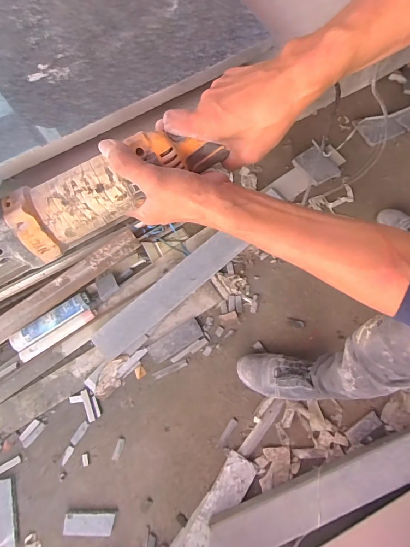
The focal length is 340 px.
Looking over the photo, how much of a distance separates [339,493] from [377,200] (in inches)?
36.77

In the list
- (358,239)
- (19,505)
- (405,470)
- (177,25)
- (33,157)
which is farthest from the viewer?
(19,505)

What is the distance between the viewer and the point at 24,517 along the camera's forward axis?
1003 mm

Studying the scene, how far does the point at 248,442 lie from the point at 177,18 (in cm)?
103.3

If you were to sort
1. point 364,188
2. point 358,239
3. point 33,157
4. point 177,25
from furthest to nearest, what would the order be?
point 364,188 → point 177,25 → point 33,157 → point 358,239

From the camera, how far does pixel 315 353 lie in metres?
1.07

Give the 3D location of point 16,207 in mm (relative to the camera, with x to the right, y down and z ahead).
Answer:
(-175, -61, 321)

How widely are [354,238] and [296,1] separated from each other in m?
0.41

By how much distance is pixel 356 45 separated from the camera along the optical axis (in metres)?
0.27

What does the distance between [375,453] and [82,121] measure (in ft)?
3.44

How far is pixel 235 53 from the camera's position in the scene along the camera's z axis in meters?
0.40

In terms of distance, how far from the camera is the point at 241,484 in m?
0.97

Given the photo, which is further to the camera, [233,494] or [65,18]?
[233,494]

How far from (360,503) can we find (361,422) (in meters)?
0.21

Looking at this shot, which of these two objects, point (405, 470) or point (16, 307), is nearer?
point (405, 470)

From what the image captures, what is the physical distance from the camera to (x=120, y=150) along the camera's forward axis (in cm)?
31.8

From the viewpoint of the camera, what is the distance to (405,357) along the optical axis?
0.53m

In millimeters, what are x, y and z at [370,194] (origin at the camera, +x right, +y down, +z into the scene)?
(607, -289, 1214)

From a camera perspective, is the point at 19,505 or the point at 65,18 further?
the point at 19,505

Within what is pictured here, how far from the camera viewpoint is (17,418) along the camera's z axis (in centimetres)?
106.5

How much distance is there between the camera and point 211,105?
32.9 centimetres

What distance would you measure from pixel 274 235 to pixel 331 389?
63.4 cm

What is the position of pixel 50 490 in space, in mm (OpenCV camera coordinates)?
(-447, 628, 1025)
